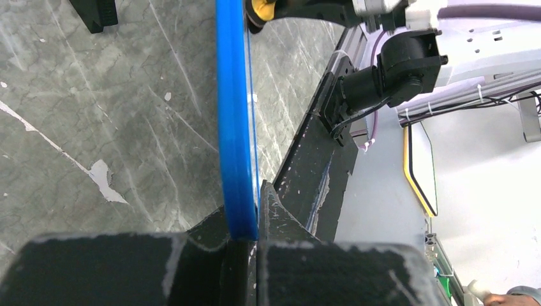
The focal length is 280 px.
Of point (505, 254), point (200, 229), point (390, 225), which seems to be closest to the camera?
point (200, 229)

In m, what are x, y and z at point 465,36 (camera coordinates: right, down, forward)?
(0.253, -0.154, 0.353)

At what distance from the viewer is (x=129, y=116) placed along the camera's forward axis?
19.4cm

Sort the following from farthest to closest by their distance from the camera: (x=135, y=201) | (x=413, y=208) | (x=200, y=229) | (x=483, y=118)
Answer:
(x=483, y=118) > (x=413, y=208) > (x=135, y=201) > (x=200, y=229)

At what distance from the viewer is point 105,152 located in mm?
177

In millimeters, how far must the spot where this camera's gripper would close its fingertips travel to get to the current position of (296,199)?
175

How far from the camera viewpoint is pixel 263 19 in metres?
0.285

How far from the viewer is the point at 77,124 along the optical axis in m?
0.168

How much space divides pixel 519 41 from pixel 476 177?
2.446 ft

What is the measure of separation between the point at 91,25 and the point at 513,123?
3.561 feet

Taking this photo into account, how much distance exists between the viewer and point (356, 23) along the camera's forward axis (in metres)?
0.233

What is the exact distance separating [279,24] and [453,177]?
902 mm

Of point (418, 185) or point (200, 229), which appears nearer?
point (200, 229)

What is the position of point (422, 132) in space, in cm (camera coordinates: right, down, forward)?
(49.3, -7.3, 88.6)

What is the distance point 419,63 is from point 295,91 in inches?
6.41

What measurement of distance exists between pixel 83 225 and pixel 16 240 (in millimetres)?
29

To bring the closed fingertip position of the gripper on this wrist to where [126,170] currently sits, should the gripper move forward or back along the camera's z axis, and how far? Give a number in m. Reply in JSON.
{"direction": "forward", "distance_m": 0.035}

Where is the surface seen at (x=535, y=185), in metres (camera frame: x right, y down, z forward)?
(0.834, 0.096, 0.855)

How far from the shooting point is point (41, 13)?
0.545 feet

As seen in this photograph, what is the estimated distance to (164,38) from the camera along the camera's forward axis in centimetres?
23.1

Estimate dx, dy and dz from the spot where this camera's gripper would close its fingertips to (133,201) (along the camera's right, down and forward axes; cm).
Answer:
(-8.5, 1.4, 3.4)

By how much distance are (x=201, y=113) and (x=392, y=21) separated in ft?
0.534

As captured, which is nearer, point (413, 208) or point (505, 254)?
point (413, 208)

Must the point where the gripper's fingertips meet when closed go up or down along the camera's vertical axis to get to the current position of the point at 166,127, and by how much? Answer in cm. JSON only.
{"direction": "up", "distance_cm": 3.9}

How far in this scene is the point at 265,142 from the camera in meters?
0.300

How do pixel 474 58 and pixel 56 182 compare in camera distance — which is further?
pixel 474 58

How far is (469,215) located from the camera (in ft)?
3.216
